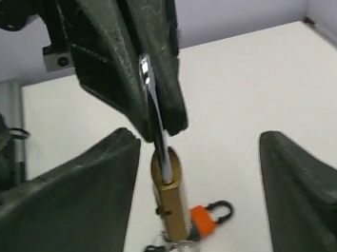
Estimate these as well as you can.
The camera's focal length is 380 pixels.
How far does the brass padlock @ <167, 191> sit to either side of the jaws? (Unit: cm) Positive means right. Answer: -1.2
